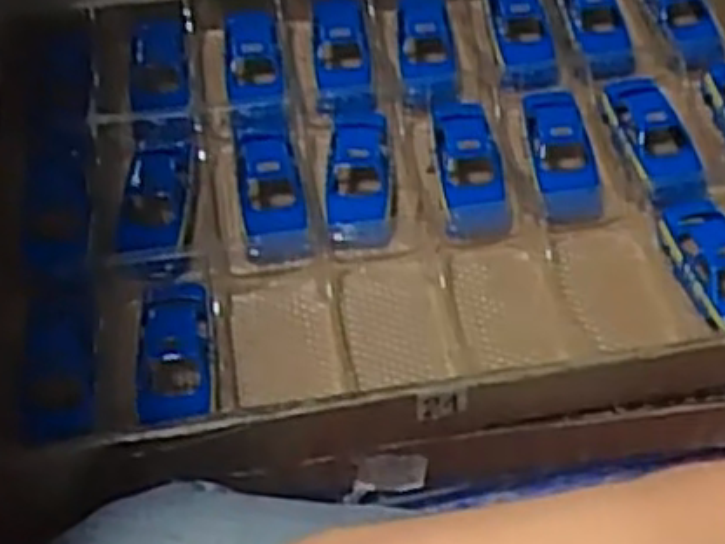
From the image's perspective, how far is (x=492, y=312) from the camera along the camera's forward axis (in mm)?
806

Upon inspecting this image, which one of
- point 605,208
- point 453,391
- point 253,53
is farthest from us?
point 253,53

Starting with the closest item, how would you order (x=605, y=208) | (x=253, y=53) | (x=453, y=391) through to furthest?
1. (x=453, y=391)
2. (x=605, y=208)
3. (x=253, y=53)

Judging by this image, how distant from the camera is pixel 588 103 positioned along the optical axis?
92.9 cm

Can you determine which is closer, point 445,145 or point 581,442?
point 581,442

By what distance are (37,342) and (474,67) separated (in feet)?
1.392

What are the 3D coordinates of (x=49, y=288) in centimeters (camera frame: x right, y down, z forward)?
(-21.3, 1.1, 77.2)

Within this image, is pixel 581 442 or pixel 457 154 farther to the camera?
pixel 457 154

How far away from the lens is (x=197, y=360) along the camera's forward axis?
74.9 centimetres

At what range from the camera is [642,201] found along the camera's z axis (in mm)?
856

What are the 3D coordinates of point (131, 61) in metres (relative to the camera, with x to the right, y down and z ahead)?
(-0.196, -0.179, 0.960)

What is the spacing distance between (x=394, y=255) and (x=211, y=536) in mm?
370

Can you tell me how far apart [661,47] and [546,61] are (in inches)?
4.08

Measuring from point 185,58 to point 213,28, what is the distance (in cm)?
4.4

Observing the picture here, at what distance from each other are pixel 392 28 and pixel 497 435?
0.413 metres

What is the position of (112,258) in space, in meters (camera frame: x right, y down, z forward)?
(-0.177, -0.009, 0.798)

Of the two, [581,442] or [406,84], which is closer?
[581,442]

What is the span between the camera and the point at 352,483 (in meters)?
0.762

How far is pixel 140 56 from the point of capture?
0.961m

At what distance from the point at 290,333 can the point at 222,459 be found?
12.7 cm

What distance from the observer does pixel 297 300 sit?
816 mm

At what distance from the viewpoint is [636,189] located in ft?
2.824

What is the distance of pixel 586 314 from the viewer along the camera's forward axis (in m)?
0.794
